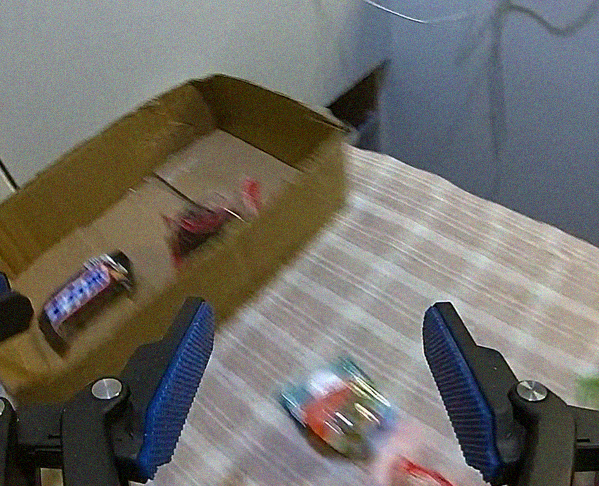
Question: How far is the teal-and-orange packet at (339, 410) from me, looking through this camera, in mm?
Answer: 191 mm from the camera.

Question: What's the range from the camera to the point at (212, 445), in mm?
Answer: Approximately 202 mm.

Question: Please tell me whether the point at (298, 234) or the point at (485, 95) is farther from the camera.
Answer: Looks like the point at (485, 95).

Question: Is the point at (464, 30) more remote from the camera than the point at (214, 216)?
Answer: Yes.

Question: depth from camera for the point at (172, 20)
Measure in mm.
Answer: Approximately 352 mm.

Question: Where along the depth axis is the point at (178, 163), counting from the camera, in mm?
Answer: It's roughly 349 mm from the lens.

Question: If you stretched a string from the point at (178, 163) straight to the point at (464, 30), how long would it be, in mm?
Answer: My estimate is 502 mm.

